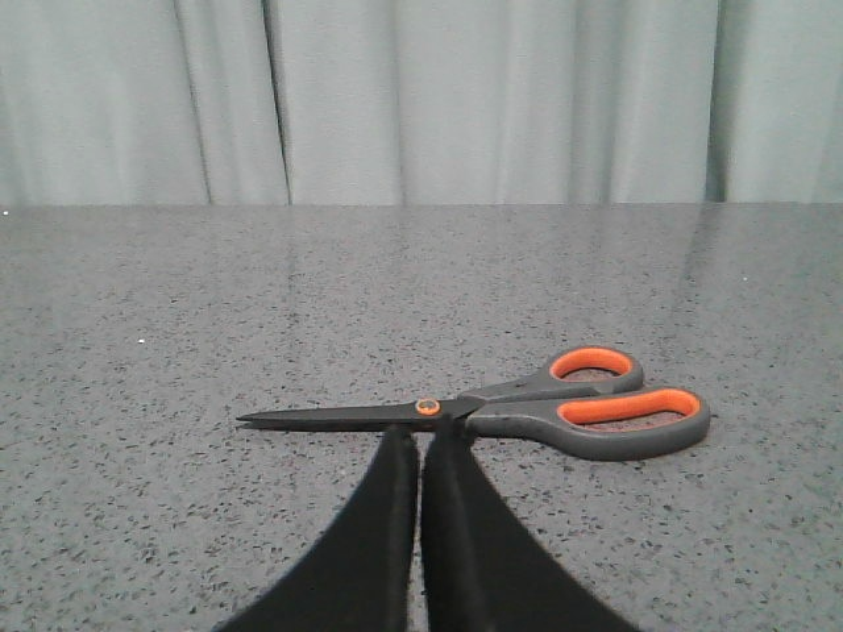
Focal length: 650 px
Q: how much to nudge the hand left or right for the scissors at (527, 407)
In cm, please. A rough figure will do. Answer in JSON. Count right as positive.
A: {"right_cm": 5}
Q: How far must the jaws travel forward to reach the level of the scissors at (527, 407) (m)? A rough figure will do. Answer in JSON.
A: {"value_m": 0.15}
